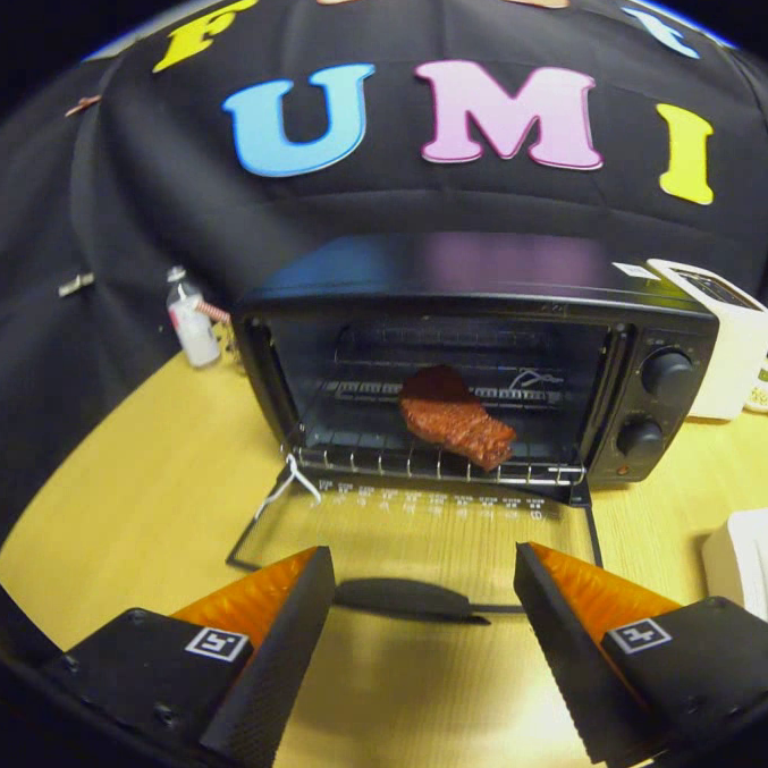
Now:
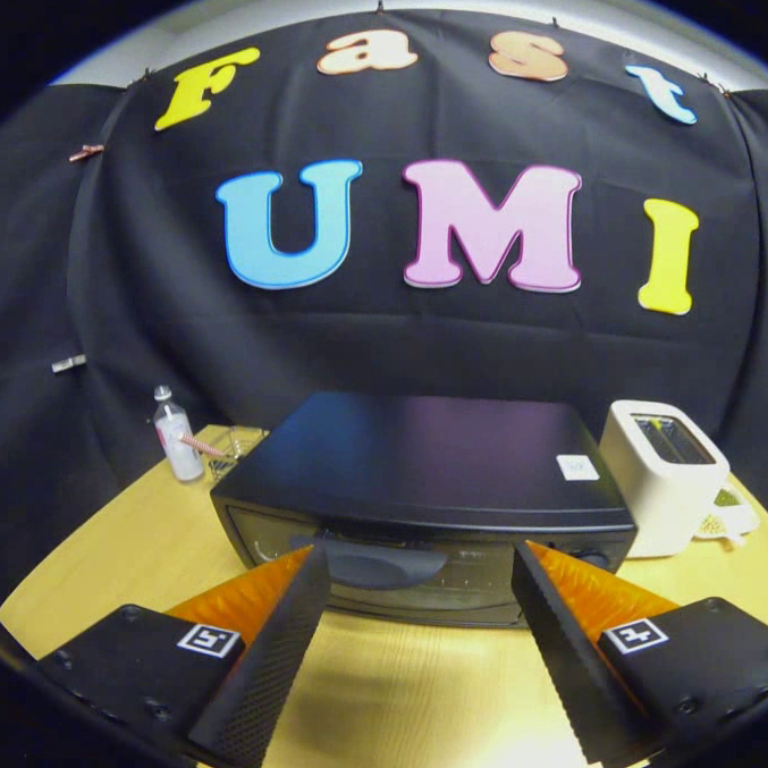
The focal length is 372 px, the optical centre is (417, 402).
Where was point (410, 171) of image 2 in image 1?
[422, 69]
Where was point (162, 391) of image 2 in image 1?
[175, 272]
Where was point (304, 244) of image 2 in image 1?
[318, 134]
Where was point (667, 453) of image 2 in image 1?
[715, 297]
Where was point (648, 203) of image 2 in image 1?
[661, 107]
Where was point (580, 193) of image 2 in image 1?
[593, 91]
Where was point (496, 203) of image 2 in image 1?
[511, 93]
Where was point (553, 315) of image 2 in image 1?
[576, 192]
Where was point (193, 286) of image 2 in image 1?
[203, 186]
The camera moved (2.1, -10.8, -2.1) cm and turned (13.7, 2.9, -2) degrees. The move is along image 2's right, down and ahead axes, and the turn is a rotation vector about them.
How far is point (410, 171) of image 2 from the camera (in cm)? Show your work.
Same point in image 1: (422, 69)
Lens distortion: too large to triangulate
Estimated depth ≈ 60.7 cm
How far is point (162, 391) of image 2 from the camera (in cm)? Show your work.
Same point in image 1: (175, 272)
Lens distortion: too large to triangulate
Estimated depth ≈ 48.1 cm
